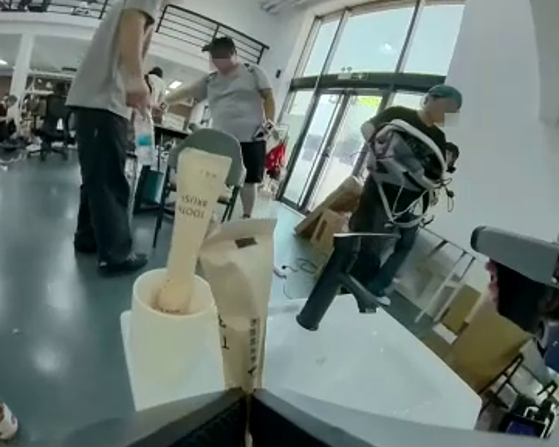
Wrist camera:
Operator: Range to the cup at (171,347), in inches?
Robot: 7.3 inches
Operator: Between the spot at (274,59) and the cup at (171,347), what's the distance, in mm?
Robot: 6691 millimeters
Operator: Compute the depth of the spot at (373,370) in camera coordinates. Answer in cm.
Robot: 37.4 centimeters
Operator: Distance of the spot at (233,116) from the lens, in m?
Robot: 1.858 meters
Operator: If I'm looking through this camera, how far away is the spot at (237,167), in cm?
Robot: 138.3 centimeters
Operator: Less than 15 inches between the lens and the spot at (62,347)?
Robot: Nope
